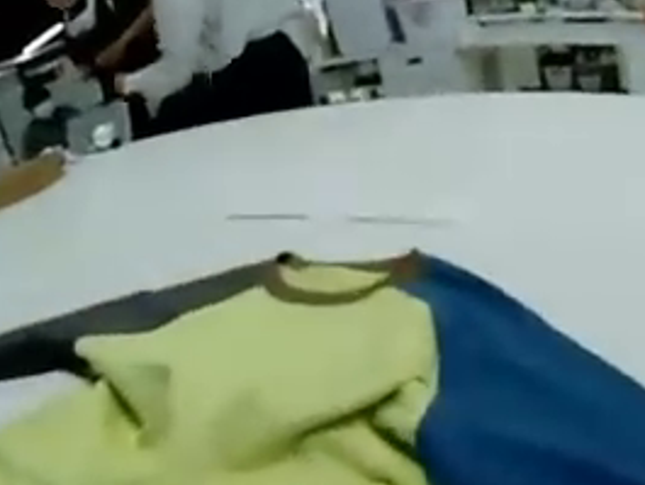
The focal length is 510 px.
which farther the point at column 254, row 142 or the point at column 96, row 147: The point at column 96, row 147.
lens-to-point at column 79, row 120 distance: 1.8 m.
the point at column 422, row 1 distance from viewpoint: 2.2 m.
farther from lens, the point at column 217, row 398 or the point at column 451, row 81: The point at column 451, row 81.
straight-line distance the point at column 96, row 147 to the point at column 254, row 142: 0.9 m.
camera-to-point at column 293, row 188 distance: 0.7 m.
